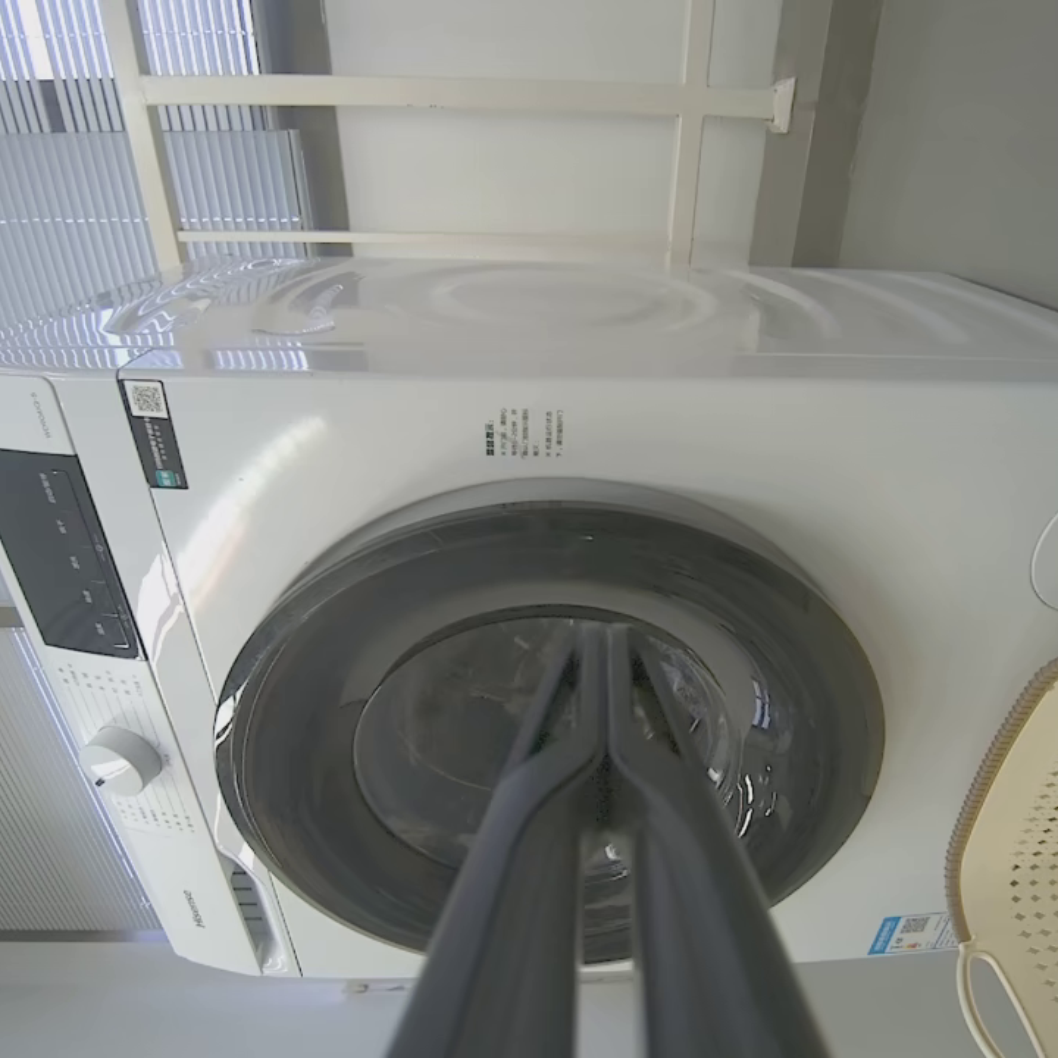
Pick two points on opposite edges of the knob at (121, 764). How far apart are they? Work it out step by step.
Actual size ≈ 5.2 cm
Endpoints: (93, 736), (144, 787)
Apparent size = √((144 − 93)² + (787 − 736)²) = 72 px
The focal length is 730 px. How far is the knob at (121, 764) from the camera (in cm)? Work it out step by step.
Distance = focal length × actual size ÷ apparent size = 730 × 5.2 ÷ 72 = 52.7 cm
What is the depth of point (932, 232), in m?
0.817
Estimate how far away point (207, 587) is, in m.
0.453
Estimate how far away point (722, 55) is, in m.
1.021
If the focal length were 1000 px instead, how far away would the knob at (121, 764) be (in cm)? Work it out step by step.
Distance = focal length × actual size ÷ apparent size = 1000 × 5.2 ÷ 72 = 72.2 cm
